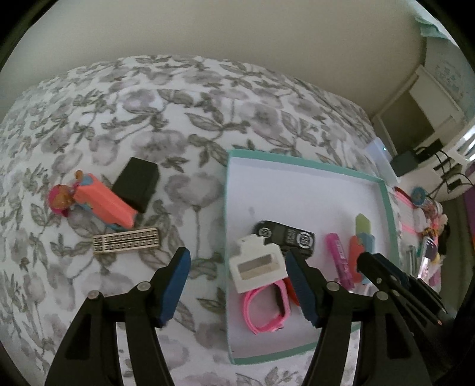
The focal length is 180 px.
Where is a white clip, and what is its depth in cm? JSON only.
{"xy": [259, 264], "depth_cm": 16.3}
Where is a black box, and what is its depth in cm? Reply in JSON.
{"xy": [134, 185], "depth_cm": 16.7}
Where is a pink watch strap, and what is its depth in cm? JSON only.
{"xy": [276, 323], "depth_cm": 15.9}
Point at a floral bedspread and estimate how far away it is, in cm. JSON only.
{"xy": [177, 113], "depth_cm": 24.2}
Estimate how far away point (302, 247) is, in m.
0.178
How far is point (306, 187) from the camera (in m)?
0.240
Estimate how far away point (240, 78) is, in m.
0.306
